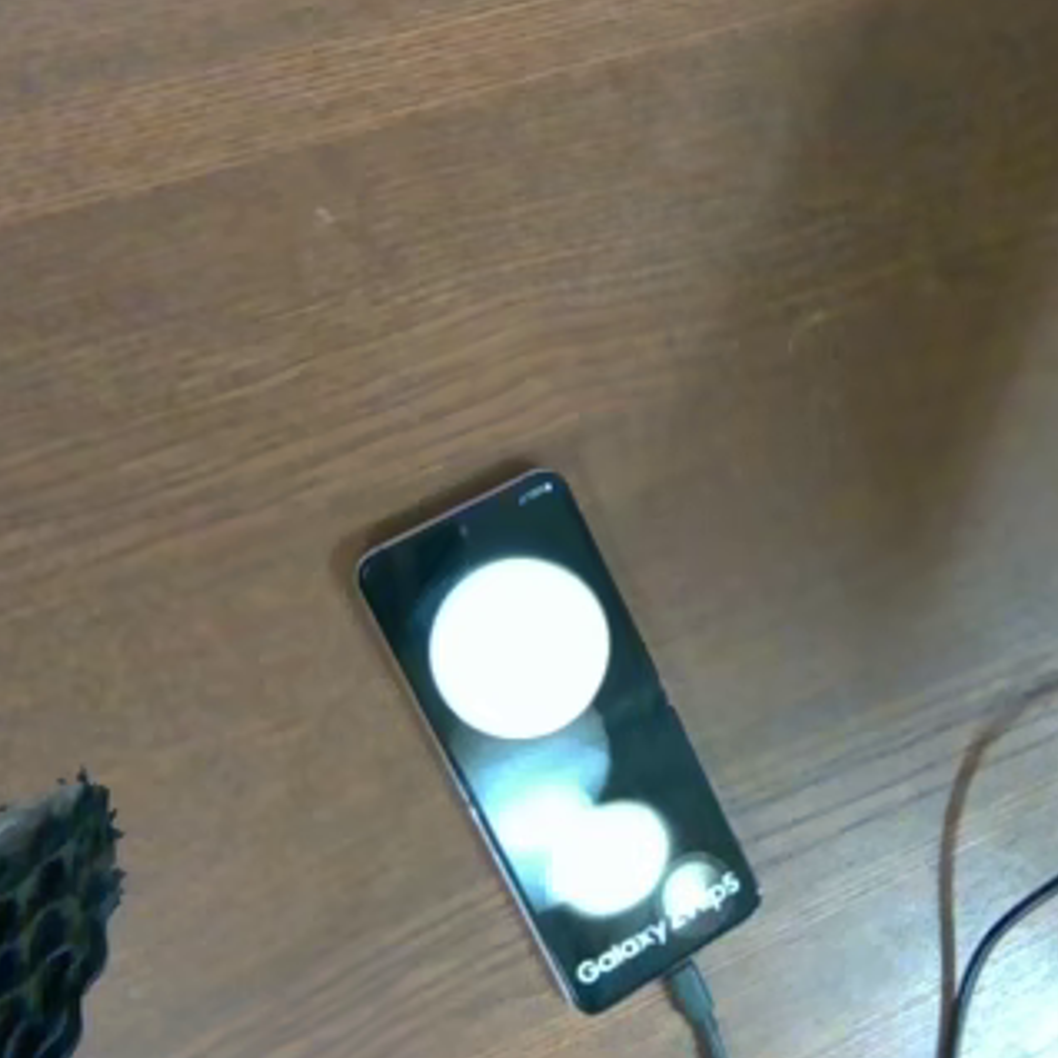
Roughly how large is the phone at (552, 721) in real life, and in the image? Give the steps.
True size: about 16.3 cm
Edges: (452, 514), (671, 966)
Size in the image = sqrt((671 - 452)^2 + (966 - 514)^2) = 502 px
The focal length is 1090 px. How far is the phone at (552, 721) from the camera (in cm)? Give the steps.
Distance = focal length * true size / size in the image = 1090 * 16.3 / 502 = 35.4 cm
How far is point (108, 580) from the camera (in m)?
0.312
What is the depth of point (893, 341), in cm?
38.1
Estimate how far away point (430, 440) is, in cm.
33.7
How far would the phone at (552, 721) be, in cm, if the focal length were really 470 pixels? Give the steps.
Distance = focal length * true size / size in the image = 470 * 16.3 / 502 = 15.3 cm
